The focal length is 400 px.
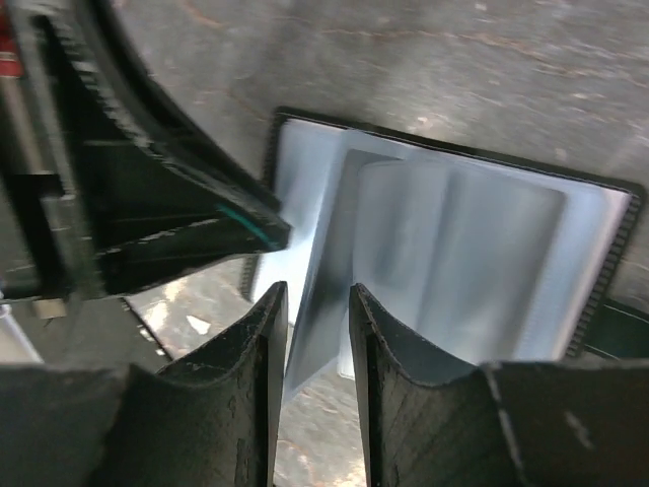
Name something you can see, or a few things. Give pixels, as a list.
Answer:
- raised pale blue-grey leaf [330, 304]

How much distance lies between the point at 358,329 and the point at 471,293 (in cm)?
6.1

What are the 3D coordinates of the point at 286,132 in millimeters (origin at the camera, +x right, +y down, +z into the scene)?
(-18, -56, 197)

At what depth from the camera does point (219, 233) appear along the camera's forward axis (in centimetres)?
16.3

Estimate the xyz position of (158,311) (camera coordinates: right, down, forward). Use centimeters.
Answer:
(-10.8, 4.4, 26.0)

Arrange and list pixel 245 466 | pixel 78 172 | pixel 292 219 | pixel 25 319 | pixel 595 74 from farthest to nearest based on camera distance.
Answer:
pixel 25 319 → pixel 292 219 → pixel 595 74 → pixel 78 172 → pixel 245 466

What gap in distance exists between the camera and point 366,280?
0.18 m

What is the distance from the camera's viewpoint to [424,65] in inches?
6.46

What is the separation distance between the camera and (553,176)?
14.5cm

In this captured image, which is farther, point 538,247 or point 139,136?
point 538,247

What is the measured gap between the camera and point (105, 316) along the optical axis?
0.28 metres

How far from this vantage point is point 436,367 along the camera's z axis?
0.07 m

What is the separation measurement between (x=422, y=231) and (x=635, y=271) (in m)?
0.08

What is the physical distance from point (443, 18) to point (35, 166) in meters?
0.15

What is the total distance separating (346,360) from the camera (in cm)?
19.9

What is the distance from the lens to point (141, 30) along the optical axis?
0.23 metres

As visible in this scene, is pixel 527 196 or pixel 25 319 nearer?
pixel 527 196

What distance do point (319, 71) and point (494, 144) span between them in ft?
0.28
